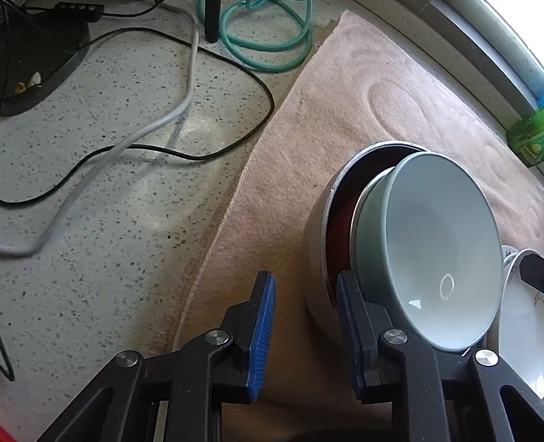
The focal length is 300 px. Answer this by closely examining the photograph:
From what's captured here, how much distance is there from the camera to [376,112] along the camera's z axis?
27.8 centimetres

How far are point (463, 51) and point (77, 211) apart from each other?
634mm

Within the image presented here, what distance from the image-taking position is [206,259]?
17.6 centimetres

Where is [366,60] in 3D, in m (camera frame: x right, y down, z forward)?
(0.106, -0.185, 0.300)

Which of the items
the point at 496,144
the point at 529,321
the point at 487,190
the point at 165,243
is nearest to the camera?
the point at 165,243

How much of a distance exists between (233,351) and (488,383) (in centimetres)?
7.0

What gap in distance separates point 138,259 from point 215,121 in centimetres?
13.3

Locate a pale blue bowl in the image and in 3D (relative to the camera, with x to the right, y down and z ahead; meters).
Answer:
[430,254], at (0.092, 0.021, 0.158)

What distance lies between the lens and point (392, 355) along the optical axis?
0.073 metres

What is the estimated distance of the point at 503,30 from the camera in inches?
15.99

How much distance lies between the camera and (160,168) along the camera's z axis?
0.726ft

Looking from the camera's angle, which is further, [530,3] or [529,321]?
[530,3]

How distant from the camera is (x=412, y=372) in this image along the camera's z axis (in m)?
0.063

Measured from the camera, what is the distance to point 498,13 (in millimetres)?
398

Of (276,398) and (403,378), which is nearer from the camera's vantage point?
(403,378)

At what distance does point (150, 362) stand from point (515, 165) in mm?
566

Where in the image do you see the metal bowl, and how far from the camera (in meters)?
(320,268), 0.141 meters

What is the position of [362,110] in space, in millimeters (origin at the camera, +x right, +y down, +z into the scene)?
(87, -108, 269)

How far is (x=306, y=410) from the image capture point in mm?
185
